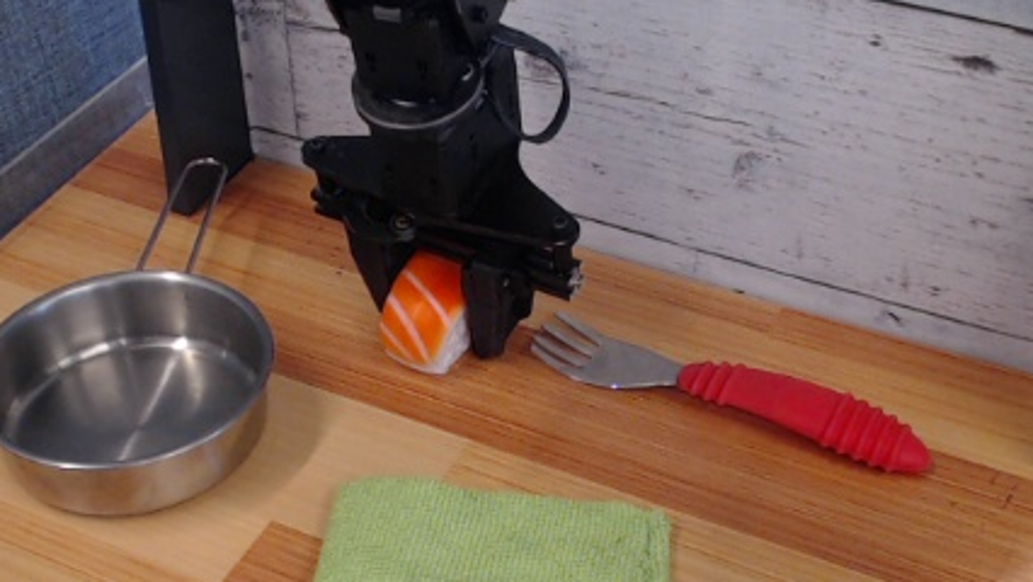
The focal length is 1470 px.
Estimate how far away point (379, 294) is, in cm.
52.1
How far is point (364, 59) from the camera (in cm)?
42.8
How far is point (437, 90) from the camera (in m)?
0.429
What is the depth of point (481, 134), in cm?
46.4
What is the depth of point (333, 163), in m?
0.491
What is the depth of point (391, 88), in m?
0.434
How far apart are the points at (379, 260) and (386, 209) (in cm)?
1.8
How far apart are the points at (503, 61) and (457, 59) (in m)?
0.032
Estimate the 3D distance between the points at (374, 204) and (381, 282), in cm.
3.0
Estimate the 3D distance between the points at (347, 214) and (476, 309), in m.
0.054
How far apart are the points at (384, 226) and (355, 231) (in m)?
0.011
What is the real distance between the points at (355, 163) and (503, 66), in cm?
6.2
